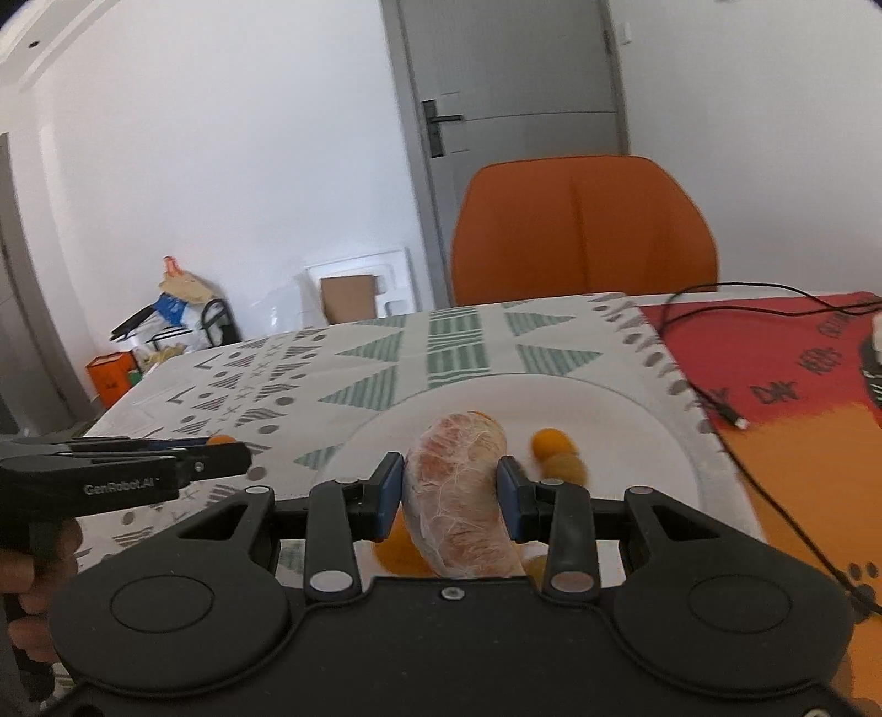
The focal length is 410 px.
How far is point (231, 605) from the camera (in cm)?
4.6
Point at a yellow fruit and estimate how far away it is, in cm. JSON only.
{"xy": [549, 442], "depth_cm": 24.3}
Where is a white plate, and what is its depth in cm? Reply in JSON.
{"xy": [626, 449], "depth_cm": 22.5}
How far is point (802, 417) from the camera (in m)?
0.242
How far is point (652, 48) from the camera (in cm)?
93.6
